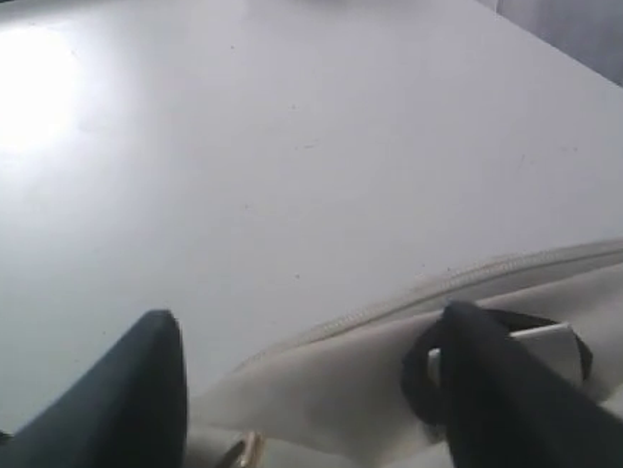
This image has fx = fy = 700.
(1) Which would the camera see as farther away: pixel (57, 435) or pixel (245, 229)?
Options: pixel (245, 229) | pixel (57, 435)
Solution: pixel (245, 229)
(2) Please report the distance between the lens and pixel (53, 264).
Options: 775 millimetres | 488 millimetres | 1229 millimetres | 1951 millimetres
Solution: 488 millimetres
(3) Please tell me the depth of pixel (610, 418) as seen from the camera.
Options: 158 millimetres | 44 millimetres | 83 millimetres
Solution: 83 millimetres
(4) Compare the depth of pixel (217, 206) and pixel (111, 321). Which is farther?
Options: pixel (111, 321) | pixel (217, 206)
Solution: pixel (217, 206)
